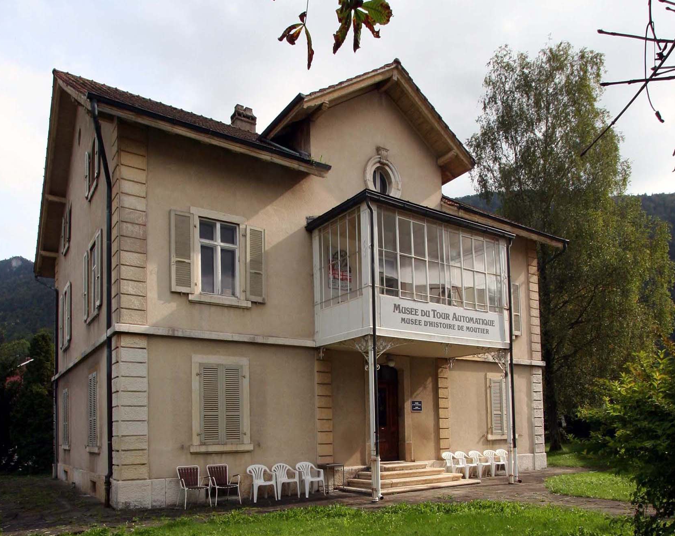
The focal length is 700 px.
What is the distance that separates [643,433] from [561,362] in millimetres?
19333

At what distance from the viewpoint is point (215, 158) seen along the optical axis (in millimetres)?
14209

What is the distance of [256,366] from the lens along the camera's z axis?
46.0 feet

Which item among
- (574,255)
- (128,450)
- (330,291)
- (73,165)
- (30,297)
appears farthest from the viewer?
(30,297)

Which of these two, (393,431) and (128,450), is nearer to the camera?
(128,450)

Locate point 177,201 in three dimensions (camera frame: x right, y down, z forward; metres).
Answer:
(-3.09, -1.28, 13.56)

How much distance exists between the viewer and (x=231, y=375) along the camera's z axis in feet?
44.7

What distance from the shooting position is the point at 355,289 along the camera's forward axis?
46.4ft

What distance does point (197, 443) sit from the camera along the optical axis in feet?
42.4

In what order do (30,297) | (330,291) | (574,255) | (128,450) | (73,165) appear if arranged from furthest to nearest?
(30,297) → (574,255) → (73,165) → (330,291) → (128,450)

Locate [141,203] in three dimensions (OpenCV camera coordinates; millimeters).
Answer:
(-3653, -1188, 13062)

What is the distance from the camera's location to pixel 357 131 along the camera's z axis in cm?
1680

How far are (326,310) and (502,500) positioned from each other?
5156 millimetres

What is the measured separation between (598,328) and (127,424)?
17.5 metres

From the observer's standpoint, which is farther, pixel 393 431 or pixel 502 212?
pixel 502 212

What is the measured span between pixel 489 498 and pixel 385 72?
9.89 meters

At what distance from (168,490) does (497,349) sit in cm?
788

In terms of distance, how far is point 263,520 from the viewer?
33.5ft

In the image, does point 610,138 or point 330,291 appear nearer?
point 330,291

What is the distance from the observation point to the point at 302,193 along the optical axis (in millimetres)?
15554

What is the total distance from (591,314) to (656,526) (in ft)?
60.7

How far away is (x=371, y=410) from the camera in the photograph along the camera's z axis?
1328 centimetres

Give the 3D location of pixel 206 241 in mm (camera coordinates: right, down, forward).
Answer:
(-2589, -528, 13878)
